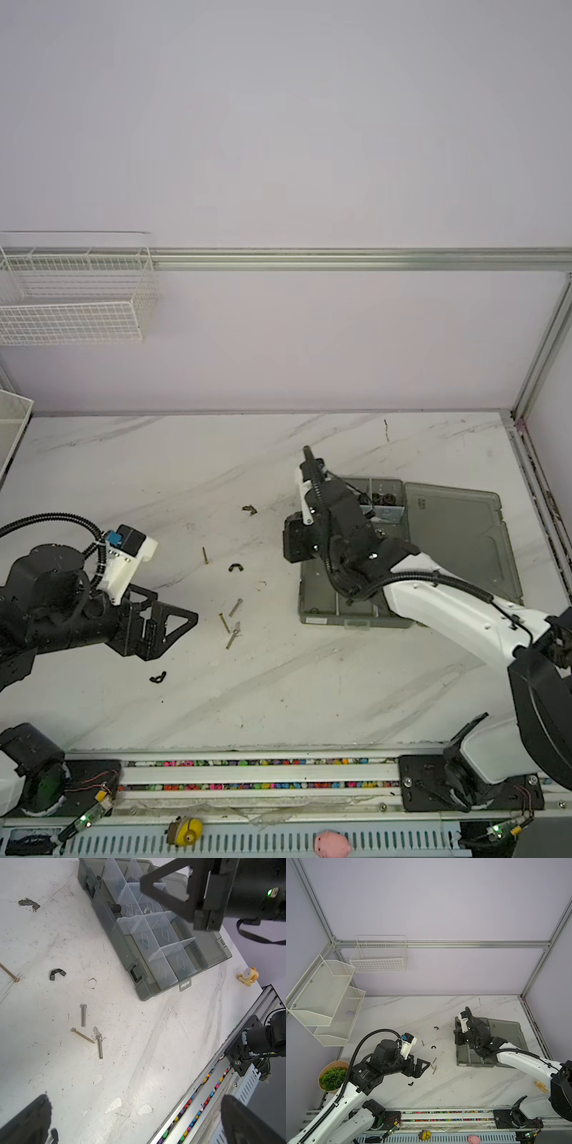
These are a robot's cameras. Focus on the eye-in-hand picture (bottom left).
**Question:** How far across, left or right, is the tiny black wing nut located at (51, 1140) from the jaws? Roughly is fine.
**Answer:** left 11 cm

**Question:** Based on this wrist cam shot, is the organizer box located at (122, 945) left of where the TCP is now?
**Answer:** yes

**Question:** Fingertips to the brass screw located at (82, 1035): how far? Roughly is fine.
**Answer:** 21 cm

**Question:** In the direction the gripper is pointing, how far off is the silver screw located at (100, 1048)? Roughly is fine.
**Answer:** 17 cm

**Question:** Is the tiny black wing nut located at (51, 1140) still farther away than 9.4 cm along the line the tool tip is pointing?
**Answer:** no

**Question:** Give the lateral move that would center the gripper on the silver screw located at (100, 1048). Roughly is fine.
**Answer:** left 6 cm

